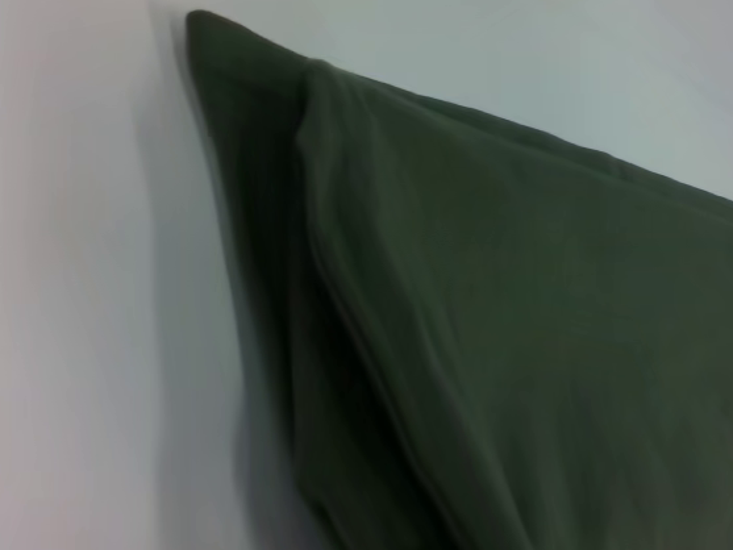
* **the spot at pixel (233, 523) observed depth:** 200 millimetres
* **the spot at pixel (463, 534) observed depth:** 223 millimetres
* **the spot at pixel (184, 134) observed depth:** 239 millimetres
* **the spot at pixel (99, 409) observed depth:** 189 millimetres
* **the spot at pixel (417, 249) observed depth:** 280 millimetres
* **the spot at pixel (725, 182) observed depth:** 520 millimetres
